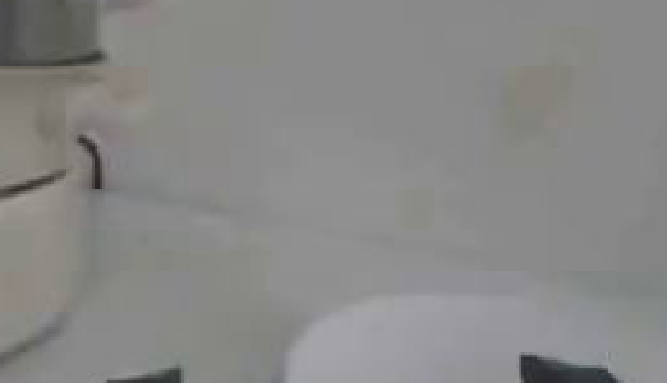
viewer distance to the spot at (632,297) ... 685 millimeters
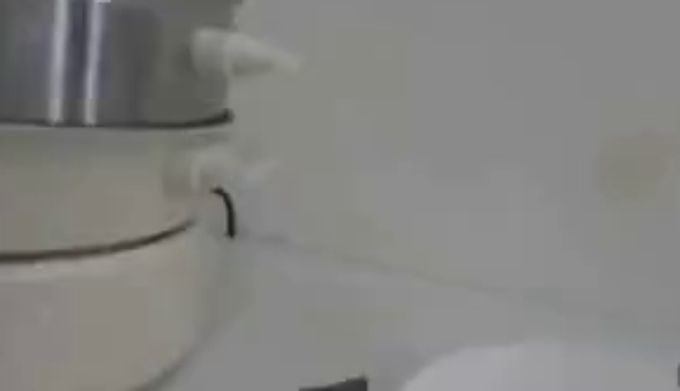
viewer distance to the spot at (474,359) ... 478 millimeters
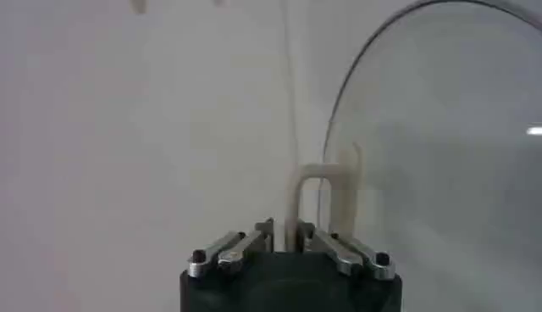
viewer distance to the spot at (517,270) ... 147 millimeters
